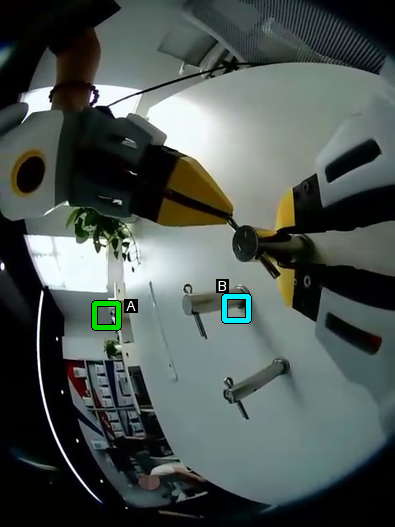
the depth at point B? 7.2 inches.
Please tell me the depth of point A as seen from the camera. 179.6 inches.
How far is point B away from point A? 219.5 inches.
